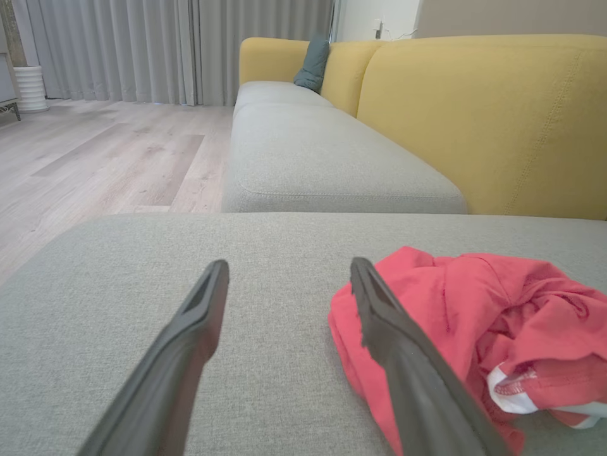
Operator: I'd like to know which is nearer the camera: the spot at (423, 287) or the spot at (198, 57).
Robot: The spot at (423, 287).
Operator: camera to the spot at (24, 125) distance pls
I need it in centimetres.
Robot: About 221.0 centimeters.
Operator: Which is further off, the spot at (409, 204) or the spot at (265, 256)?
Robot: The spot at (409, 204).
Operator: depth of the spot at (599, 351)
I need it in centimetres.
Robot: About 18.3 centimeters.
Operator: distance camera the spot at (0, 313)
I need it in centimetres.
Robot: About 26.4 centimeters.
